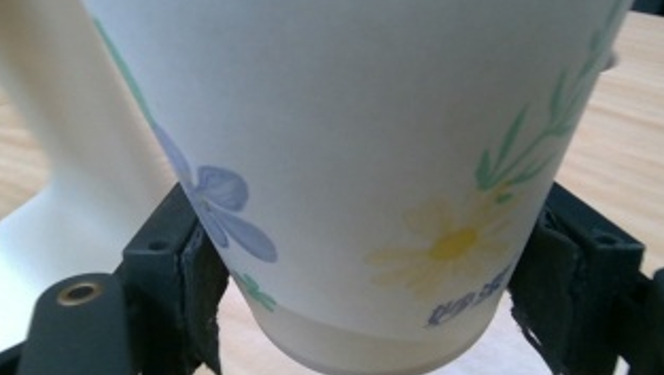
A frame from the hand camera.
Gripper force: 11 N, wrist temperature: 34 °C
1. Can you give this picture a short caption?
A robot gripper holds a floral-patterned paper cup above a light wooden surface.
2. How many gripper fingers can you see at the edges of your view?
Two fingers.
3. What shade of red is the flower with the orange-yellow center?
It's yellow, not red.
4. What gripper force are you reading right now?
My gripper force reading is 11 N.
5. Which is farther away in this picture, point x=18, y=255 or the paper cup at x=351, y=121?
point x=18, y=255
